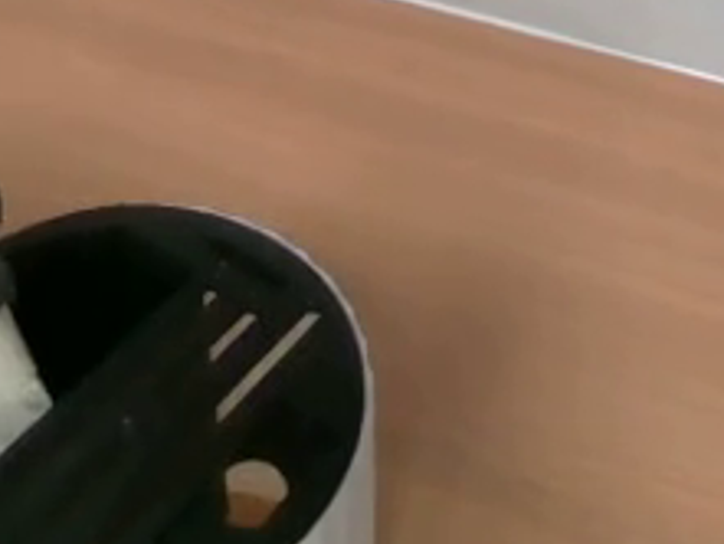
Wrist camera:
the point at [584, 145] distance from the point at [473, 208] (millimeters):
88
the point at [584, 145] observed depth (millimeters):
664
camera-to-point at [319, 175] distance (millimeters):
653
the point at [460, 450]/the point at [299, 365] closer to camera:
point at [299, 365]
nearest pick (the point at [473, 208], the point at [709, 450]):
point at [709, 450]
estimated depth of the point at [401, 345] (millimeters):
564
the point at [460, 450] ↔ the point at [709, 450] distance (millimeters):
119
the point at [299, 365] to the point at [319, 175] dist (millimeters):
347
